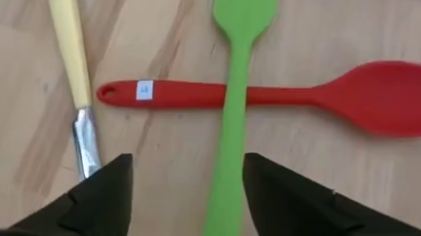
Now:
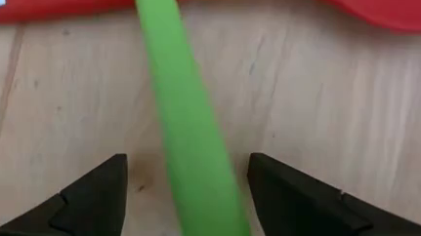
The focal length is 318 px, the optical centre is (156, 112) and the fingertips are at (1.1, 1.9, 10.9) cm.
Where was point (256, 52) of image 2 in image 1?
[295, 140]
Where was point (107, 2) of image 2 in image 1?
[208, 103]
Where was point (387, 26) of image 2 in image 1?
[374, 131]
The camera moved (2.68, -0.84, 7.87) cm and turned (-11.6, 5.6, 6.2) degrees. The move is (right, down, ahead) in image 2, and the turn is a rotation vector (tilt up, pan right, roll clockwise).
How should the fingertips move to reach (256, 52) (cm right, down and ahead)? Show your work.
Match in image 1: (295, 140)
Lens distortion: small, but the shift is too small to rely on once the turn is undone
Estimated depth ≈ 11.3 cm
Right of the camera = (x - centre x) * depth / focal length = (256 - 156) * 11.3 / 318 = 3.6 cm
Down from the camera = (y - centre y) * depth / focal length = (52 - 112) * 11.3 / 318 = -2.1 cm
Offset = (right, down, depth) - fingertips = (3.6, -2.1, 11.3) - (1.1, 1.9, 10.9) = (2.5, -4.0, 0.4) cm
Would the fingertips close on that exact spot? no
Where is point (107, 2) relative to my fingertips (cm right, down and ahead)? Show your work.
Match in image 1: (208, 103)
Lens distortion: small
Without the rotation = (208, 103) rotated by (11.6, -5.6, -6.2) degrees = (173, 34)
Shift in x = 173 - 107 = 66 px
Pixels from centre = 173 - 156 = 17 px
Depth = (focal length * move right - pixels from centre * move ahead) / shift = (318 * 2.68 - 17 * 7.87) / 66 = (852.24 - 133.79) / 66 = 718.45 / 66 = 10.9 cm
Right of the camera = (x - centre x) * depth / focal length = (107 - 156) * 10.9 / 318 = -1.7 cm
Down from the camera = (y - centre y) * depth / focal length = (2 - 112) * 10.9 / 318 = -3.8 cm
Offset = (right, down, depth) - fingertips = (-1.7, -3.8, 10.9) - (1.1, 1.9, 10.9) = (-2.8, -5.7, 0.0) cm
Would the fingertips close on that exact spot? no
